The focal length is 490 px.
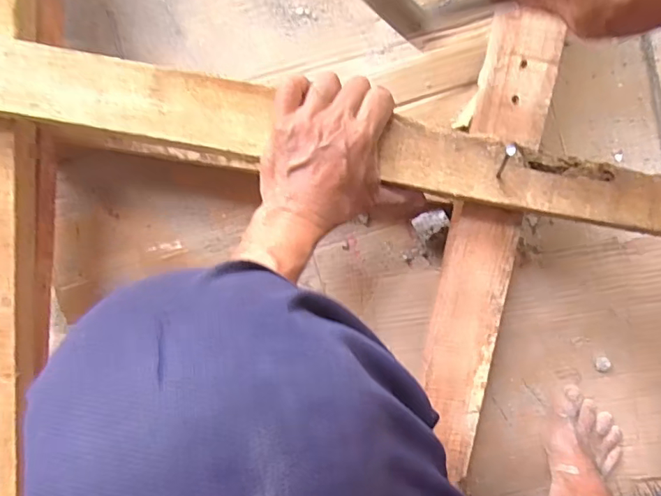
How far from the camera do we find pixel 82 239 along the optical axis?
1.820 feet

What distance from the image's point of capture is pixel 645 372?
0.56m

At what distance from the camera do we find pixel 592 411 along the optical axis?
55.4cm

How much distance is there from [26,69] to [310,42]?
0.883 feet

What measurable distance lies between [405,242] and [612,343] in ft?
0.91

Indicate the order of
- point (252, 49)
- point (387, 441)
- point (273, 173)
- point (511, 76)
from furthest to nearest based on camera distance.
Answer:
1. point (252, 49)
2. point (511, 76)
3. point (273, 173)
4. point (387, 441)

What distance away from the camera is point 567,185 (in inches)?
16.23

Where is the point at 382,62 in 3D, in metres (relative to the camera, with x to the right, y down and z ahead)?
(0.058, -0.197, 0.549)

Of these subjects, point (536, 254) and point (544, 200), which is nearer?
point (544, 200)

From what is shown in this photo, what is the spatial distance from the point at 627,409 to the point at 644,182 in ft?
1.01

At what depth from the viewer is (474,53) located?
0.55m

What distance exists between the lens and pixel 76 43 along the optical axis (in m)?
0.53

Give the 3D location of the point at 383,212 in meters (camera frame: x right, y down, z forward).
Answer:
(0.060, -0.038, 0.553)

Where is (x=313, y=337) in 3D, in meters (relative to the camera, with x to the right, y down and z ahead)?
(-0.005, 0.025, 0.132)

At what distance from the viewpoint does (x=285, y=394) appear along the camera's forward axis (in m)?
0.11

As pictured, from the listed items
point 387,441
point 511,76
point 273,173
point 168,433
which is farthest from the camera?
point 511,76

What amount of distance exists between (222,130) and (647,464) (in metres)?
0.61

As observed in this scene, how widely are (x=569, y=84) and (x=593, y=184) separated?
196mm

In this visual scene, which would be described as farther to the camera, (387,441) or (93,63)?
(93,63)

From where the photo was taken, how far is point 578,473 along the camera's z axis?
0.51 m

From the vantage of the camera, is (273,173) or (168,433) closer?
(168,433)

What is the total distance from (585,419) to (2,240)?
2.083ft

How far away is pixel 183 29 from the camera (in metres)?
0.55
